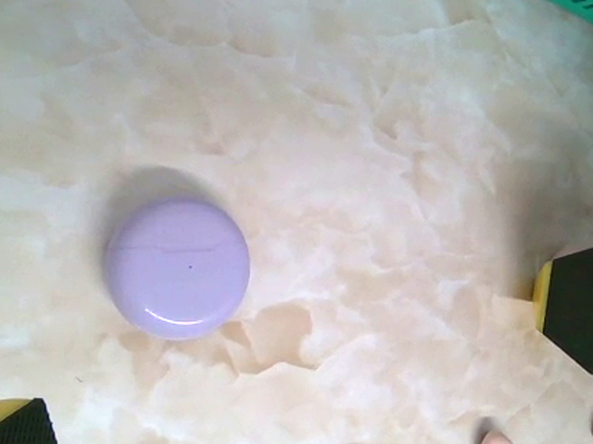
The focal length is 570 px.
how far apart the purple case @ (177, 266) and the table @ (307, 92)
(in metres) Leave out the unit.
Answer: 0.099
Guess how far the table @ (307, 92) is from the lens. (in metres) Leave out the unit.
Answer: 0.242
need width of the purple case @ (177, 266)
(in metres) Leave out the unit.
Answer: 0.048
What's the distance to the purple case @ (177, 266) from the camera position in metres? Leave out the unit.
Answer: 0.186
